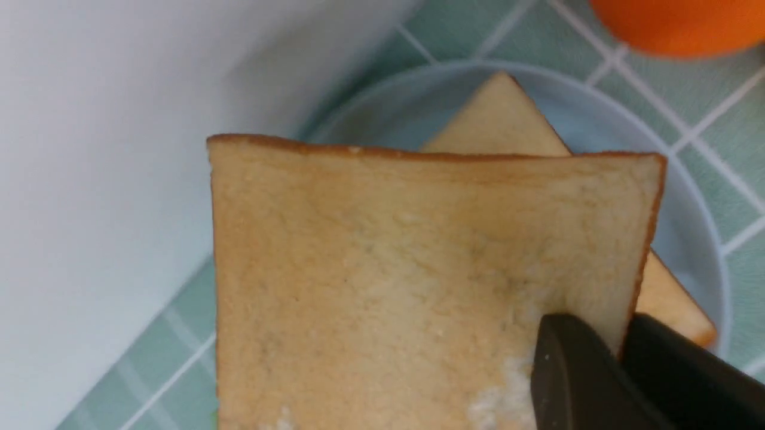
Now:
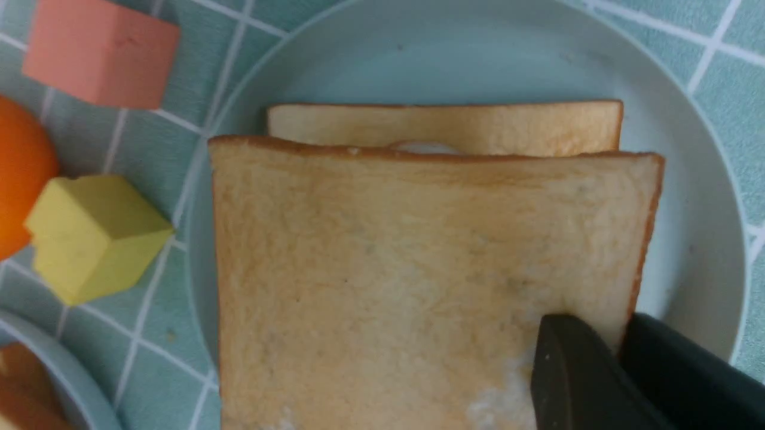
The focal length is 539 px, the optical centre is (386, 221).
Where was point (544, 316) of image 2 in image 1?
on the gripper
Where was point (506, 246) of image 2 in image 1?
moved
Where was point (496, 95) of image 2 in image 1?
out of view
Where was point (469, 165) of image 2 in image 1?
moved
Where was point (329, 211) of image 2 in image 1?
moved
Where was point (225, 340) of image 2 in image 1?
moved
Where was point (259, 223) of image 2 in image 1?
moved
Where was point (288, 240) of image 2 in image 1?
moved
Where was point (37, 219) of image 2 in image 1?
out of view
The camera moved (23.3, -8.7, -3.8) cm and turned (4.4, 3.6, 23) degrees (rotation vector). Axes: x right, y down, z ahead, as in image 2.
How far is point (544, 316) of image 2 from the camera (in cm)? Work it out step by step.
Same point in image 1: it moves with the camera, so can't triangulate
Depth ≈ 10.9 cm
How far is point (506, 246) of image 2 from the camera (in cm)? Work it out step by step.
Same point in image 1: it moved, so can't triangulate
Depth ≈ 10.7 cm
